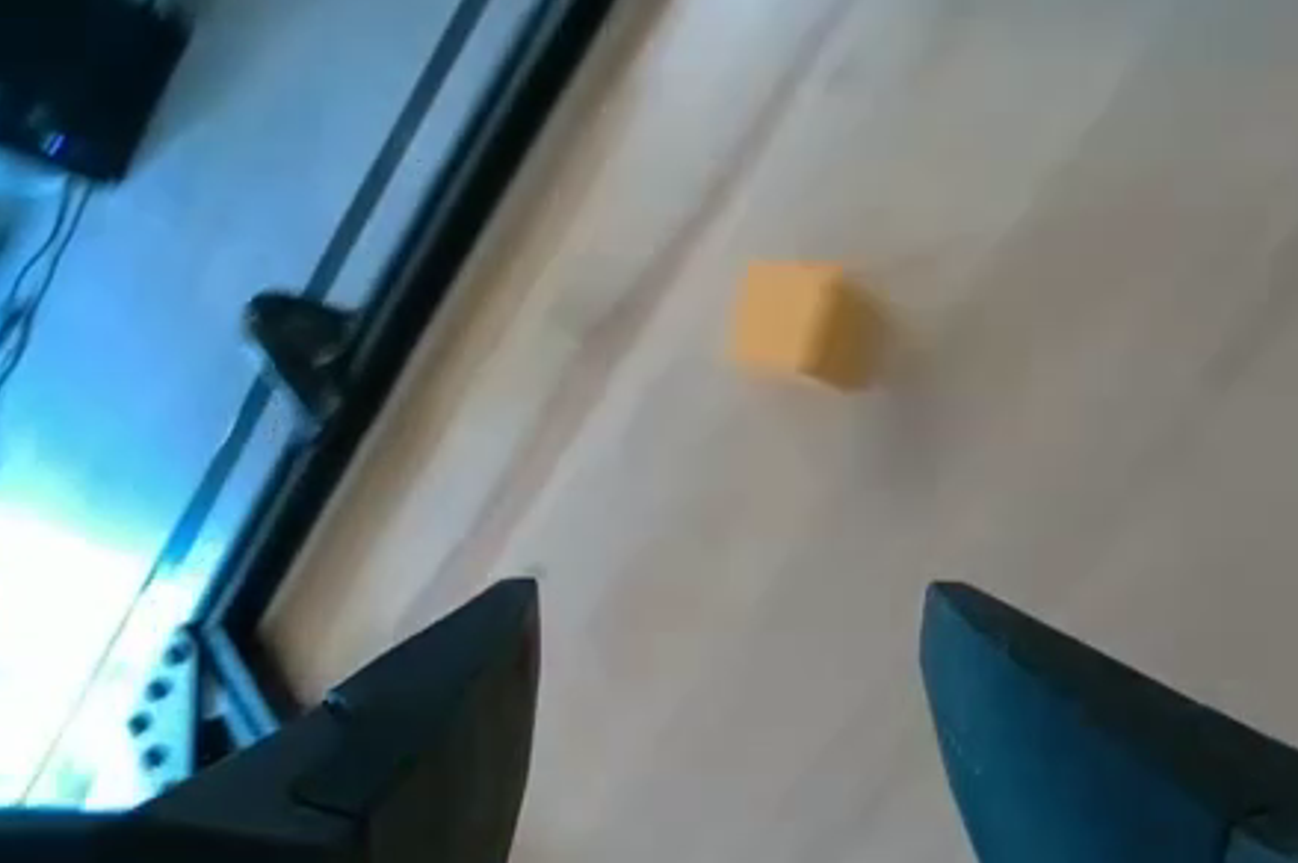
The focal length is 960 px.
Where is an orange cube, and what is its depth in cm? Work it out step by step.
Position in the image: (799, 323)
Edges: (731, 312), (881, 332)
Size in the image = sqrt((881 - 731)^2 + (332 - 312)^2) = 151 px
Actual size: about 4.5 cm
Depth = focal length * actual size / size in the image = 960 * 4.5 / 151 = 28.6 cm
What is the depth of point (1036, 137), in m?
0.262
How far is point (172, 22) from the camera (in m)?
2.378
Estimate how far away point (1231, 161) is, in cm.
23.4
